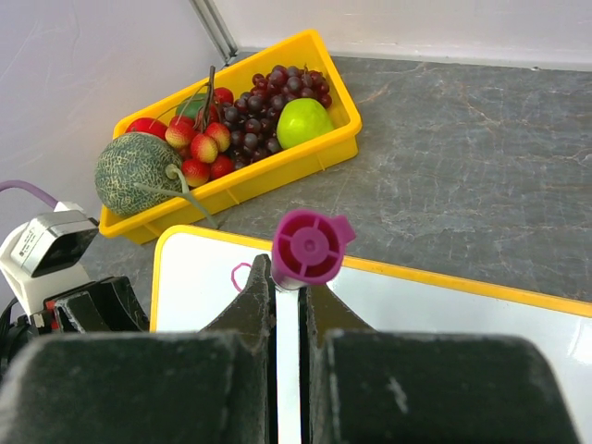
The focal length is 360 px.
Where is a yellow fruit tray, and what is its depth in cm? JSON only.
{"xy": [301, 50], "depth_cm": 56.5}
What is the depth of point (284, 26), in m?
0.654
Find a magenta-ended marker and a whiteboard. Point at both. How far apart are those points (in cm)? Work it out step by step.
Magenta-ended marker: pixel (311, 240), depth ≈ 7.9 cm
Whiteboard: pixel (196, 259), depth ≈ 24.9 cm
Offset in the image plane ≈ 7.4 cm
Depth offset = 24.9 - 7.9 = 17.0 cm
Distance = √(offset in the image plane² + depth offset²) = √(7.4² + 17.0²) = 18.5 cm
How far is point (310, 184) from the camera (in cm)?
48.0
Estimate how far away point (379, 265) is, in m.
0.192
